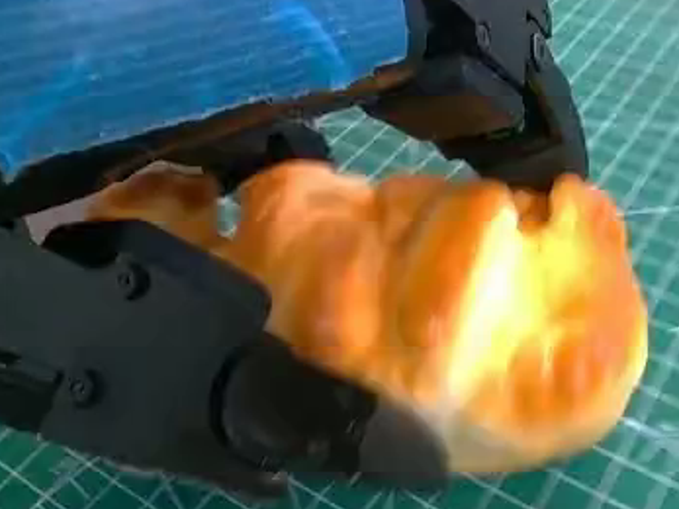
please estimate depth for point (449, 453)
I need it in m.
0.122 m
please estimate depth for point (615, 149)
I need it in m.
0.225 m
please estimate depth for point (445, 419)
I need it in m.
0.118 m
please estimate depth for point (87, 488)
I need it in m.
0.162 m
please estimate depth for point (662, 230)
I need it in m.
0.200 m
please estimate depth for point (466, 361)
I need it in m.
0.116 m
